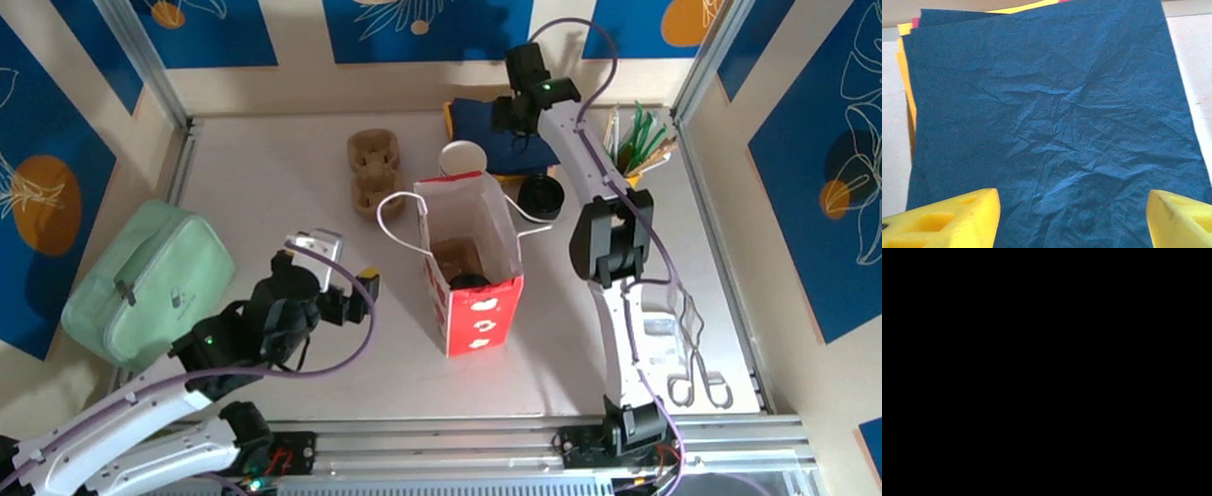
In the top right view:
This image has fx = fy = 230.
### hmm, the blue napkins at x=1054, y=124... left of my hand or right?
Left.

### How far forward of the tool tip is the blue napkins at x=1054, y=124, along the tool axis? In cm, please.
8.5 cm.

